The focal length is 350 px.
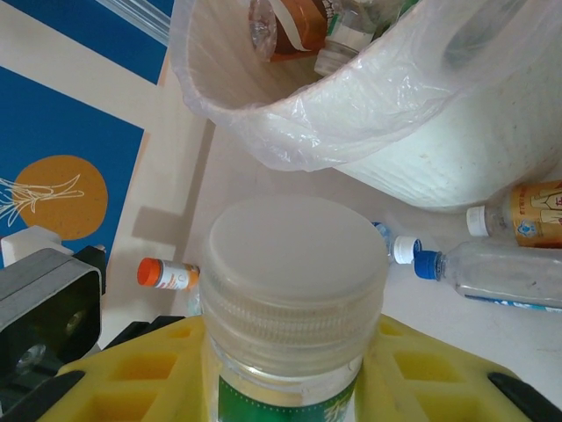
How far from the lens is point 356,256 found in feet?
0.228

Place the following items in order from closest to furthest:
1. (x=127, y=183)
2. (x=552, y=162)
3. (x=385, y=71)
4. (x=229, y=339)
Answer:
1. (x=229, y=339)
2. (x=385, y=71)
3. (x=552, y=162)
4. (x=127, y=183)

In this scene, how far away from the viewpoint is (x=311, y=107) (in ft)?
0.560

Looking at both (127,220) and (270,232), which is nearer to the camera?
(270,232)

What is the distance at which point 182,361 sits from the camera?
0.068m

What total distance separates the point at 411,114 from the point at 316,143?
0.052 meters

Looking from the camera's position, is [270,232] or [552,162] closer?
[270,232]

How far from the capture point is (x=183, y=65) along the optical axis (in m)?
0.269

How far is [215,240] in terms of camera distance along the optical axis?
0.231 ft

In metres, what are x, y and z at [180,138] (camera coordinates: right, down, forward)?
(-0.236, -0.173, 0.822)

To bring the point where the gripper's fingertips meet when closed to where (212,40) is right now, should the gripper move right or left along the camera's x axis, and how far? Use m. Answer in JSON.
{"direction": "left", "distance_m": 0.059}

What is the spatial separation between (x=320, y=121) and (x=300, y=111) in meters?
0.012

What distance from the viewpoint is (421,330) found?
1.258 feet

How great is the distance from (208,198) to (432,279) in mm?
510

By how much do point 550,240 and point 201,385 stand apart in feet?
1.085

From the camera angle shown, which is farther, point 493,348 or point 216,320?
point 493,348

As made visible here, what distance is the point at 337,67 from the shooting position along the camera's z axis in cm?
29.7

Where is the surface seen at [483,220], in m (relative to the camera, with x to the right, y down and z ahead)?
(0.197, 0.009, 0.331)

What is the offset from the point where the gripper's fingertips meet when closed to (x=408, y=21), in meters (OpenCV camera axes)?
(0.050, -0.108, 0.041)

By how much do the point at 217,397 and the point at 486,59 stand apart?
18.1 cm

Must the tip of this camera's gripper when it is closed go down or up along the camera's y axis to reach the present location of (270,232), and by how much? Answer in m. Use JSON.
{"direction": "up", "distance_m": 0.029}

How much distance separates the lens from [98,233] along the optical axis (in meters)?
0.689

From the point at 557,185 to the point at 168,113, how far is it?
73.7 centimetres

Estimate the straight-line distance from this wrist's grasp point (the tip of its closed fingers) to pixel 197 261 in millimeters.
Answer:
646

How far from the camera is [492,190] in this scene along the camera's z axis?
1.054 feet

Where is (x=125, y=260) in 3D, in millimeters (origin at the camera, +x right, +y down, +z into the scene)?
(-326, 105, 728)

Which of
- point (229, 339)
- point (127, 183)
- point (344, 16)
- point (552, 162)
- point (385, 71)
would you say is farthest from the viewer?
point (127, 183)
